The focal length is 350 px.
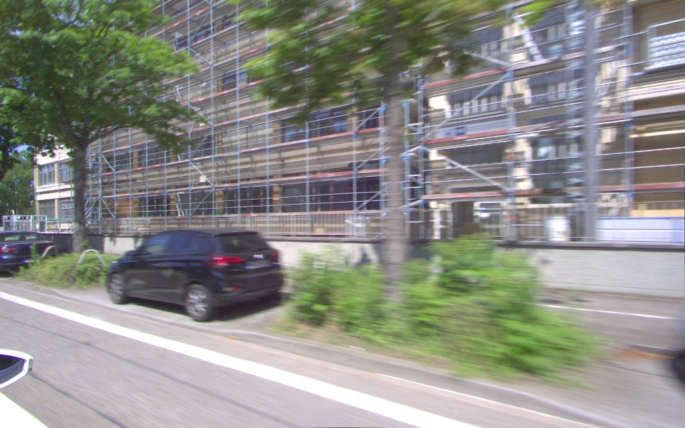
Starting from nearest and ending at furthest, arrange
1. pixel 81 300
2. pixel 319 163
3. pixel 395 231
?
pixel 395 231, pixel 81 300, pixel 319 163

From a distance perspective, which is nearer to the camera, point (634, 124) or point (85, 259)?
point (85, 259)

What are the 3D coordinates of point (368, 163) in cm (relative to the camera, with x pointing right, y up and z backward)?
(143, 307, -1953)

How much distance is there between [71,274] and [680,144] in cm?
1744

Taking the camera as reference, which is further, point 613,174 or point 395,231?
point 613,174

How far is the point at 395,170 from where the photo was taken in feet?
15.6

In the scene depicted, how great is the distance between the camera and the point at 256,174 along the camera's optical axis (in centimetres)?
2416

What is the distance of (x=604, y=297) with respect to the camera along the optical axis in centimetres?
650

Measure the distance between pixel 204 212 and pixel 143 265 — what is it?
2106 cm

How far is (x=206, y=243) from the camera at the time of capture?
587 centimetres

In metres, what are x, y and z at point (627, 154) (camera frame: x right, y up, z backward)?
(8.13, 1.83, -10.02)

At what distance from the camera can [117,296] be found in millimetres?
6954

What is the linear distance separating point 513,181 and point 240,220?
18454 mm

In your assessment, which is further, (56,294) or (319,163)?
(319,163)

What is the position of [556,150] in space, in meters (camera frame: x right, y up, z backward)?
(7.40, 2.34, -12.16)

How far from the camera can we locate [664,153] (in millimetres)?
10780

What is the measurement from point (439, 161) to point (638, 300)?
8.75 metres

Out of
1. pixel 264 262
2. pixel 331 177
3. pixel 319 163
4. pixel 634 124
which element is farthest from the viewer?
pixel 319 163

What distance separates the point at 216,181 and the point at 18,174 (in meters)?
61.4

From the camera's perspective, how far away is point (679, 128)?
1059cm

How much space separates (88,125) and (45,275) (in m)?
4.28

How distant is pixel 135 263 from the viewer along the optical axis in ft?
22.1

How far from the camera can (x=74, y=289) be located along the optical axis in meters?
8.29
